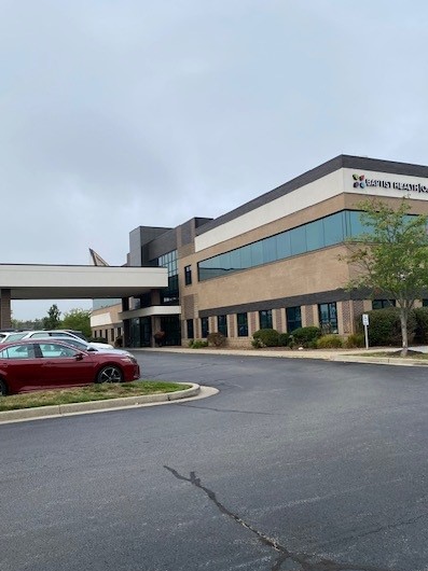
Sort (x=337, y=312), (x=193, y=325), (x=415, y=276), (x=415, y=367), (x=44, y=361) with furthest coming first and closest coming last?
(x=193, y=325) → (x=337, y=312) → (x=415, y=276) → (x=415, y=367) → (x=44, y=361)

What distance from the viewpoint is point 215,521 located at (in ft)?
14.6

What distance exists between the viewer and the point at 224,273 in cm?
4317

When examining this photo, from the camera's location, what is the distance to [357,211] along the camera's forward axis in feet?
97.1

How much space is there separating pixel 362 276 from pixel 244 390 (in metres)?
12.0

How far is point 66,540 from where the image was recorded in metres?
4.20

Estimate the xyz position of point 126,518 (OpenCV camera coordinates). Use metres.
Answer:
(-0.76, 2.04, 4.59)

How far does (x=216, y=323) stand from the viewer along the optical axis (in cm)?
4465

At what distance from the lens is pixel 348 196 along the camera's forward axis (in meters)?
29.4

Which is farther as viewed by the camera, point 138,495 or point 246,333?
point 246,333

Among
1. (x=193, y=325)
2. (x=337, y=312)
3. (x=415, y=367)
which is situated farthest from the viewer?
(x=193, y=325)

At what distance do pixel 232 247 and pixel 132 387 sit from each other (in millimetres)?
29926

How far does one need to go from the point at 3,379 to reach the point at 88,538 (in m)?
9.22

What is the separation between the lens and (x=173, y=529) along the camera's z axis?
4.31 m

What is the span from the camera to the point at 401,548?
12.5 feet

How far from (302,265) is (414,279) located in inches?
471

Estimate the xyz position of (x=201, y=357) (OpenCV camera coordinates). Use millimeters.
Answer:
(-728, 4066, 29931)

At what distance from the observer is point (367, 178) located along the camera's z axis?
3025cm

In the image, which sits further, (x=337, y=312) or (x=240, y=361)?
(x=337, y=312)

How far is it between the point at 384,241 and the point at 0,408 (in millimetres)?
16946

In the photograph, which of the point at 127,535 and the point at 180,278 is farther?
the point at 180,278

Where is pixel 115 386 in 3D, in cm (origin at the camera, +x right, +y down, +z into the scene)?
(-237, 244, 1281)

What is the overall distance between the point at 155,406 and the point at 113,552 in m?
6.97
